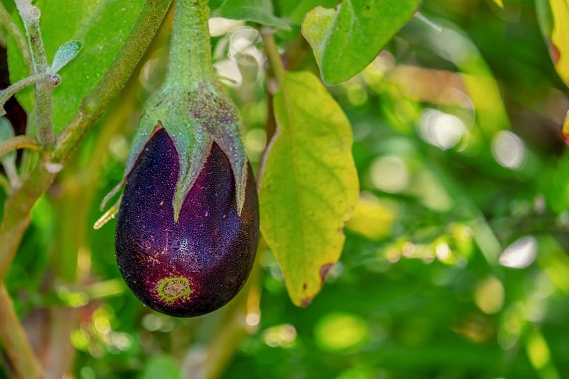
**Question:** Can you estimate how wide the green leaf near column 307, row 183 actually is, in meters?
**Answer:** 0.05 meters or so.

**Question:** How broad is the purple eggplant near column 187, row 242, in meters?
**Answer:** The purple eggplant near column 187, row 242: about 0.07 meters.

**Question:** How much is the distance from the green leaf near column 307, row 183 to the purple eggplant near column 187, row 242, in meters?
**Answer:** They're about 0.12 meters apart.

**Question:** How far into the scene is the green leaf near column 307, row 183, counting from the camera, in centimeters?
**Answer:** Depth: 68 centimeters.

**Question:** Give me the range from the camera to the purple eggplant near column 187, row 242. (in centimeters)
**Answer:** 58 centimeters.

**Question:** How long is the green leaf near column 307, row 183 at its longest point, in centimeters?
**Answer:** 12 centimeters.

